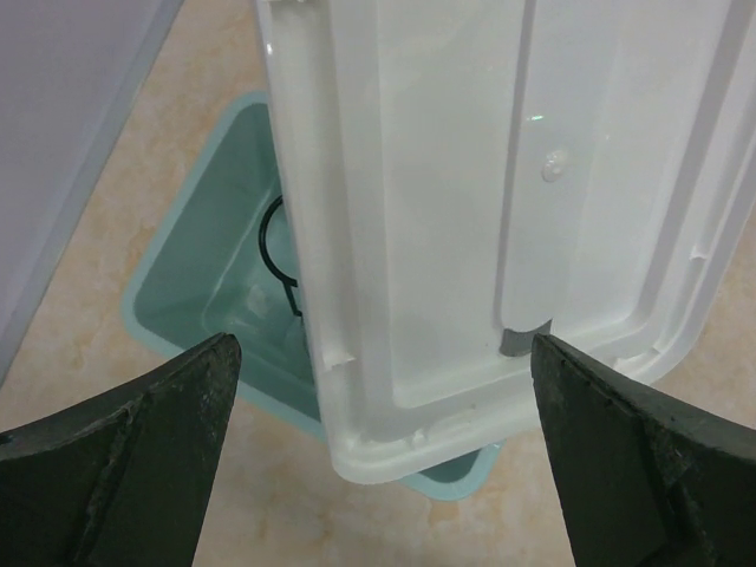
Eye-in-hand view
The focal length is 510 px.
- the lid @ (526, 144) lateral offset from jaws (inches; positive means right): +2.1
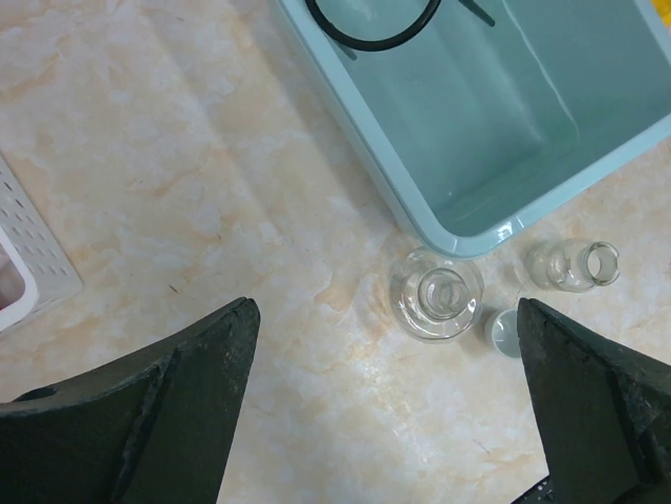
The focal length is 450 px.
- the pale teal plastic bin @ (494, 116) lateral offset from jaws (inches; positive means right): +4.0
